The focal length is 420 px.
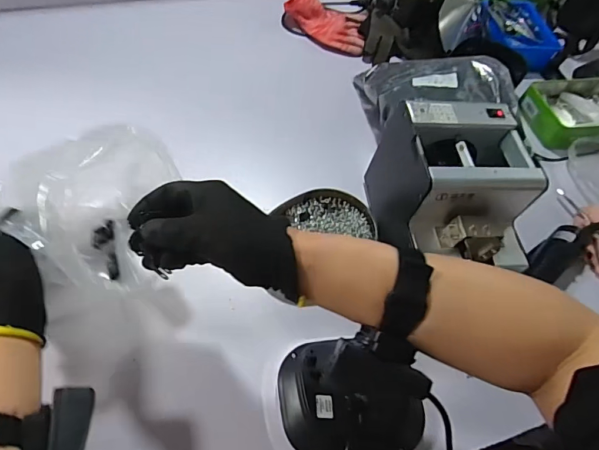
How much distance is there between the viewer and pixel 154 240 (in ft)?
1.08

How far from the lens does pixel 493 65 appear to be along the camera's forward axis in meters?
0.63

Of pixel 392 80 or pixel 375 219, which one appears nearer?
pixel 375 219

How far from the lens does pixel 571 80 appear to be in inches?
29.53

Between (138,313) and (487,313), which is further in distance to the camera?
(138,313)

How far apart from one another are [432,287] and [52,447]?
0.31 m

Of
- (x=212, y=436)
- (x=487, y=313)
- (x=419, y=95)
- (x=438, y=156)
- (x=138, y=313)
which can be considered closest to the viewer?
(x=487, y=313)

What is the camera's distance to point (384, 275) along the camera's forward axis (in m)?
0.31

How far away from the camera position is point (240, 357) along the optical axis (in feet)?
1.43

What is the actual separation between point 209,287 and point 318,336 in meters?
0.13

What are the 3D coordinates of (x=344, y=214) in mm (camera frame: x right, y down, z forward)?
(56, -13, 550)

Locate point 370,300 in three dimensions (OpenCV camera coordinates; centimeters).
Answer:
(5.1, 5.6, 31.3)

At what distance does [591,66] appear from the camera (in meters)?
0.79

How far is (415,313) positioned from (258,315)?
0.660 ft

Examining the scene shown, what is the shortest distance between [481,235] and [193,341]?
1.049 feet

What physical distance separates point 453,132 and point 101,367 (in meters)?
0.45

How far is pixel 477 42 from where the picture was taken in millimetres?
710

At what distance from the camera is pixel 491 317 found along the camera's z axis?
30.9 cm

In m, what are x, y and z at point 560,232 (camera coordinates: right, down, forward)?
(0.324, 0.011, 0.560)

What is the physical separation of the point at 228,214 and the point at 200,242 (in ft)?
0.10

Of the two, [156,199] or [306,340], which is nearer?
[156,199]

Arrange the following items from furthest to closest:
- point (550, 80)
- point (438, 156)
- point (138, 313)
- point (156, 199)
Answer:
point (550, 80) > point (438, 156) > point (138, 313) > point (156, 199)

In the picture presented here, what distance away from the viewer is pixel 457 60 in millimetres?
644
